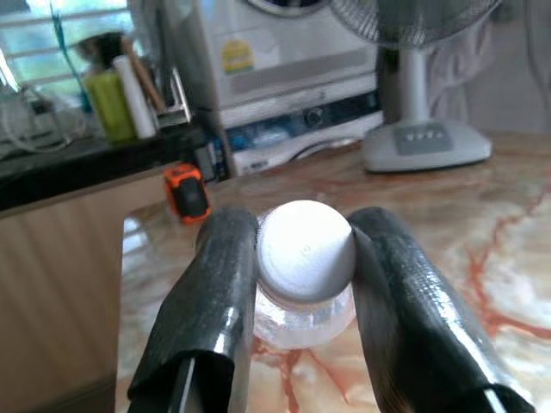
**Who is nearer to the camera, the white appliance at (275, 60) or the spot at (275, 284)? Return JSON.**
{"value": "spot at (275, 284)"}

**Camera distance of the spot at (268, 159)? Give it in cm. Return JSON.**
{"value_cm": 102.6}

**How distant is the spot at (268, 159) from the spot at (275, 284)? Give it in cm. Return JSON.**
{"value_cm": 95.5}

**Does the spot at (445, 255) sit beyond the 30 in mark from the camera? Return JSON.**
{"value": false}

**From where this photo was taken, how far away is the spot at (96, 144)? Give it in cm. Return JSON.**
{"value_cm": 105.9}

